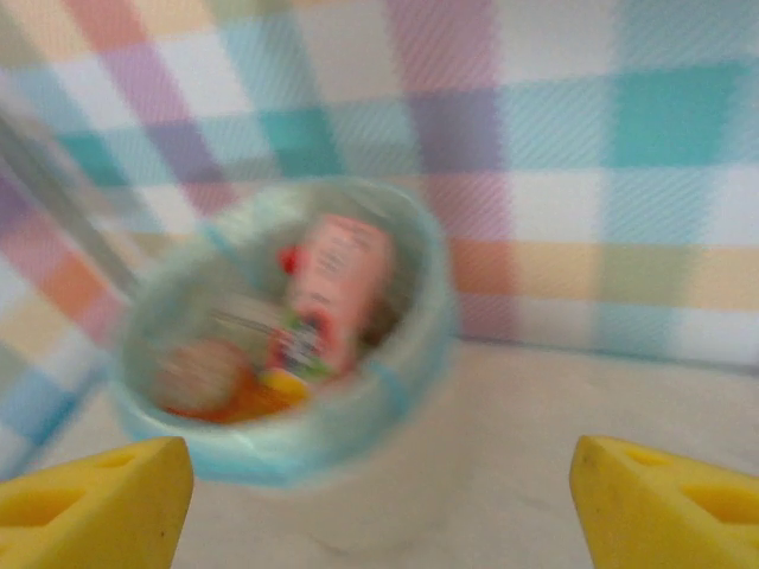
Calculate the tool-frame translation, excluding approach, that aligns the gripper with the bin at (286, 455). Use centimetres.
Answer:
It's 5.3 centimetres to the left and 13.6 centimetres down in the gripper's frame.
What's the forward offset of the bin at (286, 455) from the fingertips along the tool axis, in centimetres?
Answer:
It's 13.2 centimetres.
